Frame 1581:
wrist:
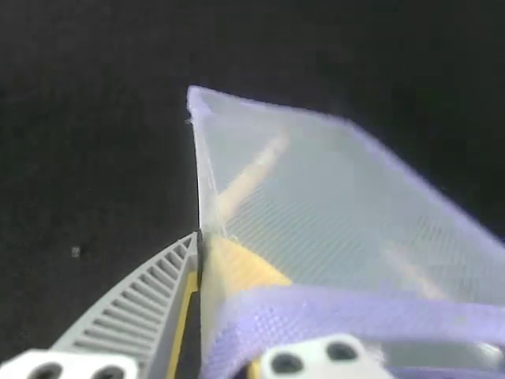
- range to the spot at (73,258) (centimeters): 28.7
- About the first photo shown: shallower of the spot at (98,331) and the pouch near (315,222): spot at (98,331)
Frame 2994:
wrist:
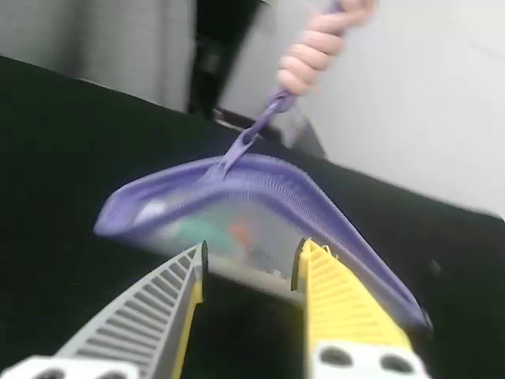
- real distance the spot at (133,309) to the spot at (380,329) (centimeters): 6.2
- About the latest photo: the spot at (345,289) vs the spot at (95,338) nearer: spot at (95,338)
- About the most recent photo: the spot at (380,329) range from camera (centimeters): 8.6
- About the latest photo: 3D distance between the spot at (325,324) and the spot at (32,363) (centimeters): 6.5
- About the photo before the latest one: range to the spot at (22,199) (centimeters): 29.0
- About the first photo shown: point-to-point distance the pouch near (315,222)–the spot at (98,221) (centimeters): 19.6
